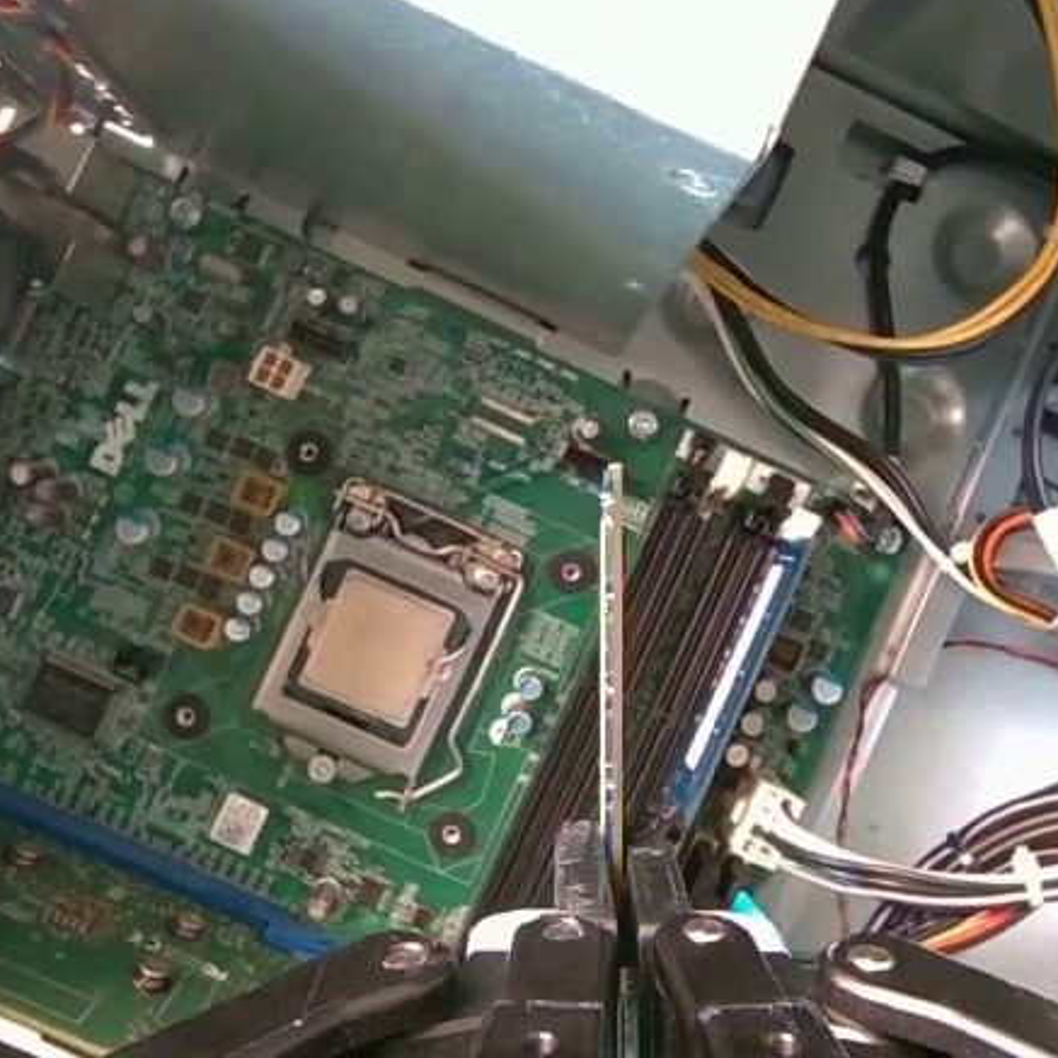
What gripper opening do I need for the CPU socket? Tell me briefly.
I'd say 5.0 centimeters.
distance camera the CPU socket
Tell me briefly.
Looks like 24.5 centimeters.
